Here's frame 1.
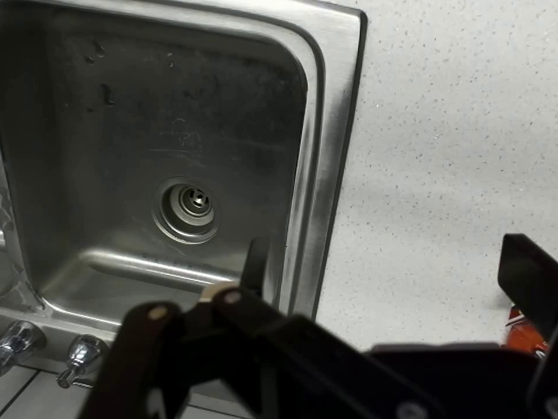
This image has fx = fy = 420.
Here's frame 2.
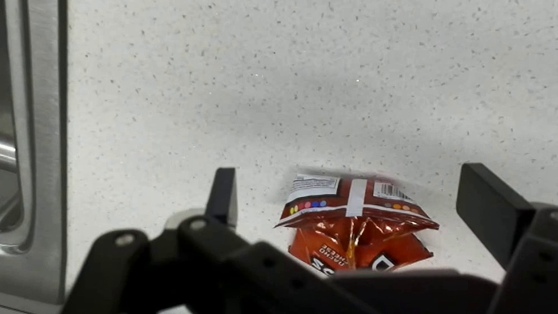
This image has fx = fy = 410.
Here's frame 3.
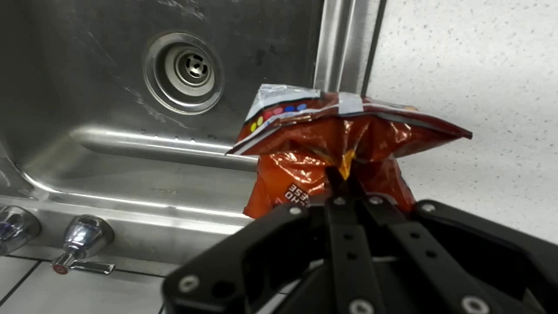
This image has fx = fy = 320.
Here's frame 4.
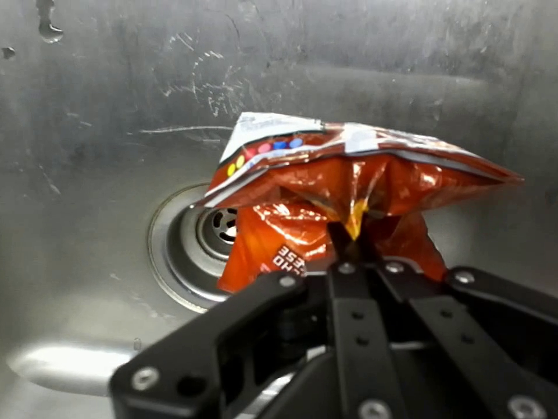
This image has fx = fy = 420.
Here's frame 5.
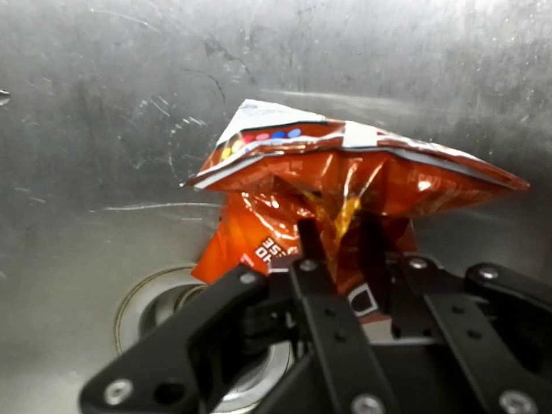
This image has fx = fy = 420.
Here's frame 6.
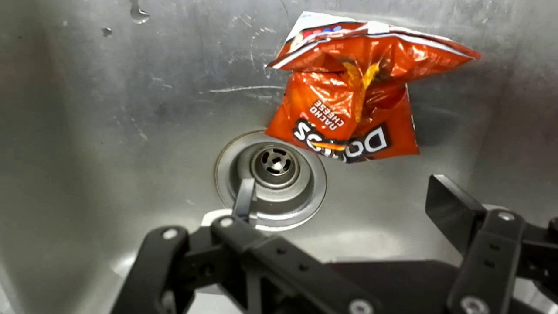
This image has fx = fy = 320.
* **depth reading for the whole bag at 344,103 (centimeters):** 22.5
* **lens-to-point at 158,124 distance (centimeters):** 30.3
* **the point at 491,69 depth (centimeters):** 24.5
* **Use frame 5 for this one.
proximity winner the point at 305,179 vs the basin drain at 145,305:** point at 305,179
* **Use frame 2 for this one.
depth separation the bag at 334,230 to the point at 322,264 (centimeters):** 5.4
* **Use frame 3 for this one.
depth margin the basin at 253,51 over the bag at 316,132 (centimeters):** 28.8
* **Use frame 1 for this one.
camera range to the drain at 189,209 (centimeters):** 71.4
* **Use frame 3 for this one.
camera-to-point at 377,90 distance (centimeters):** 30.6
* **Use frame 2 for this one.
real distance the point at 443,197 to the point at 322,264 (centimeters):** 12.4
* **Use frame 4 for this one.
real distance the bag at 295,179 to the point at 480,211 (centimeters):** 18.7
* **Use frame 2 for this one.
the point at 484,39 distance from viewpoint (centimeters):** 29.2
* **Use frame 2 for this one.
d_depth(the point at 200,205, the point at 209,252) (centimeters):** 30.5
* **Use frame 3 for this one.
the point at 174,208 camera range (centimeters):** 41.3
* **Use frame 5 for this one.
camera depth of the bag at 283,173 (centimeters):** 15.3
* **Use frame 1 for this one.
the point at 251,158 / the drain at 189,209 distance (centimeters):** 16.9
